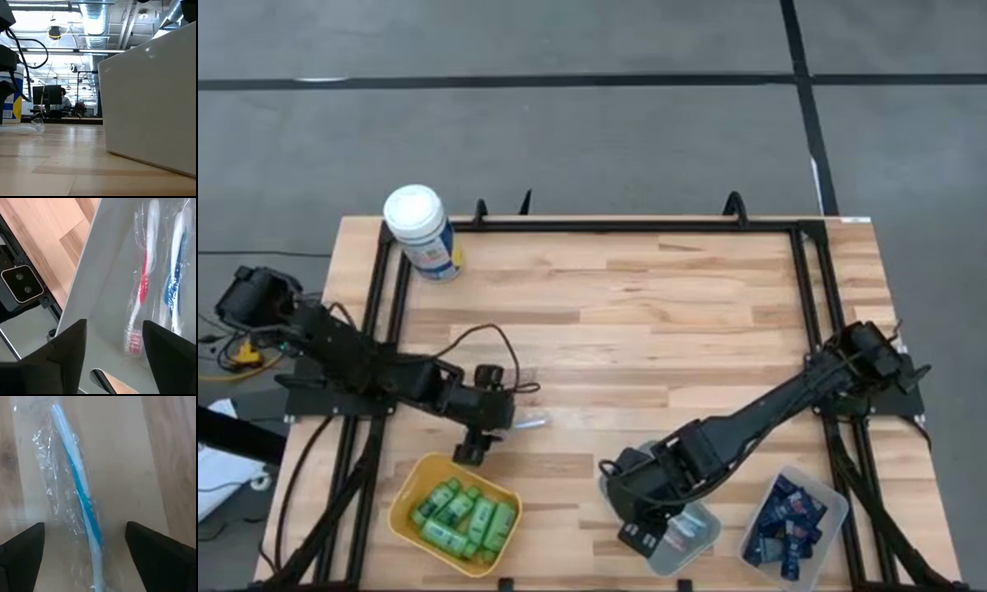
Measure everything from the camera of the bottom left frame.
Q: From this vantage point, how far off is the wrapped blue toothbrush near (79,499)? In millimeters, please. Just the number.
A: 109
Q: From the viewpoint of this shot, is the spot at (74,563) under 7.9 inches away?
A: yes
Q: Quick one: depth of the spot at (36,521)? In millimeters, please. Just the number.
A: 104
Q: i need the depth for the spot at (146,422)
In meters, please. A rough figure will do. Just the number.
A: 0.12
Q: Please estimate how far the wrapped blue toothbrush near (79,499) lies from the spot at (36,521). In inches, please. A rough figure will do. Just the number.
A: 1
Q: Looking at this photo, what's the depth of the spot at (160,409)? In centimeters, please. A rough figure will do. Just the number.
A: 12
